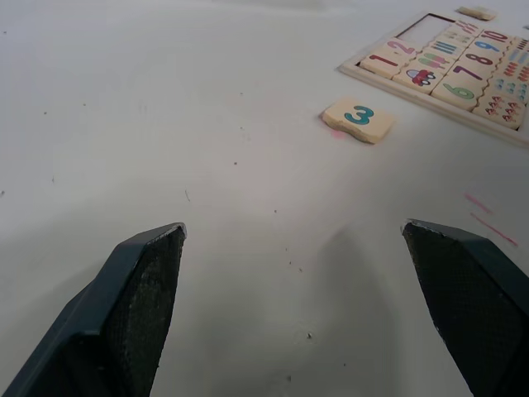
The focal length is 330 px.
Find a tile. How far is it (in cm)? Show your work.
Location: (351, 116)
Opposite edges: (329, 107), (388, 132)
Span in the image = √((388 - 329)² + (132 - 107)²) = 64 px
Physical span ≈ 3.6 cm
Depth = focal length × physical span / span in the image = 330 × 3.6 / 64 = 18.6 cm
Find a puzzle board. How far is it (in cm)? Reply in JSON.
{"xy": [465, 72], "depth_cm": 24.1}
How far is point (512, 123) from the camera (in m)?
0.201
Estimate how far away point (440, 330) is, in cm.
8.2
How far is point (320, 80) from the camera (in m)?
0.218
